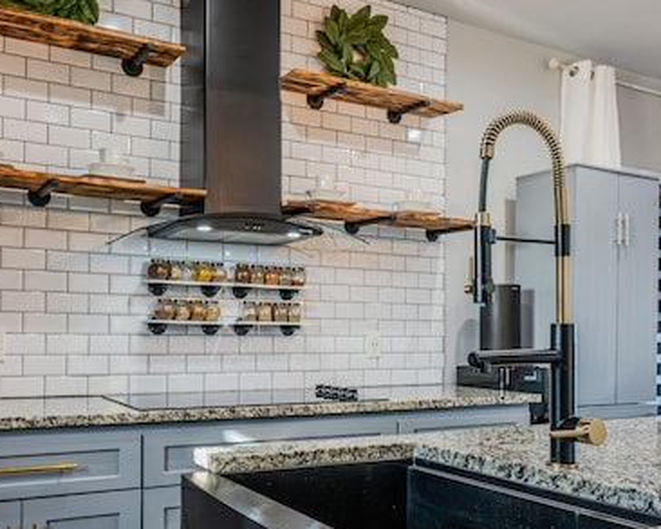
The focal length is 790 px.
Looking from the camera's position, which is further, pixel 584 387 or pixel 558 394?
pixel 584 387

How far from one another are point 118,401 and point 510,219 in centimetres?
232

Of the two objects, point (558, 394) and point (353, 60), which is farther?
point (353, 60)

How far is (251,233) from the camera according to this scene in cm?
309

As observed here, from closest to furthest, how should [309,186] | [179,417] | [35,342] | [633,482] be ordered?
1. [633,482]
2. [179,417]
3. [35,342]
4. [309,186]

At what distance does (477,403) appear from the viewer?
3036 mm

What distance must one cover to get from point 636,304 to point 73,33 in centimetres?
295

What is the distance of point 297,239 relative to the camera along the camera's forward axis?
3253 millimetres

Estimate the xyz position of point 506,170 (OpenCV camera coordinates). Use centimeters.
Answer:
(93, -49, 421)

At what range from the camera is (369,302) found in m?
3.68

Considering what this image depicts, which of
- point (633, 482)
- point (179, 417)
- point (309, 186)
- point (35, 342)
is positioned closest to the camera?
point (633, 482)

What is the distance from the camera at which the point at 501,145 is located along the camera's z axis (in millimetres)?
4174

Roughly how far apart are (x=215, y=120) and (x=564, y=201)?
200cm

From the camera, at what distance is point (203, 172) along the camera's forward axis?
3.05 m

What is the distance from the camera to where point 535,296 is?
3919 mm

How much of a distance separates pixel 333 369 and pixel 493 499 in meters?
2.31

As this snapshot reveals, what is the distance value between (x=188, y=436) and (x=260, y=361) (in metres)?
0.90

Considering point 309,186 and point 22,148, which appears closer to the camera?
point 22,148

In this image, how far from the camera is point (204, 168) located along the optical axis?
9.97ft

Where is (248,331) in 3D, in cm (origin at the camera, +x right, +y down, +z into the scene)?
(-35, 29, 334)

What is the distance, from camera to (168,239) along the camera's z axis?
3.16 metres

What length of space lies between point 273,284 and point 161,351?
539 mm

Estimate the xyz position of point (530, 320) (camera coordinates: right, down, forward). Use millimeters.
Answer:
(990, 279, 3883)
